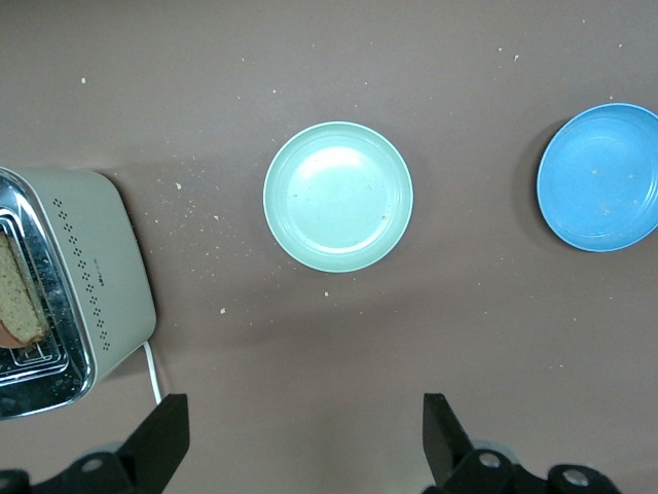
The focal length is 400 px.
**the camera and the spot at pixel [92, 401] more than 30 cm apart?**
yep

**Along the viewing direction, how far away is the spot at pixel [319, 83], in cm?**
52.4 cm

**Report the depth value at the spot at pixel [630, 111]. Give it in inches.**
20.7 in

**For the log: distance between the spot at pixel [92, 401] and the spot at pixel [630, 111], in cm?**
86.5 cm

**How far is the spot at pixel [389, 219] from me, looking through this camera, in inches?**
21.6 in

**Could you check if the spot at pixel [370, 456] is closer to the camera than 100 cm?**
yep

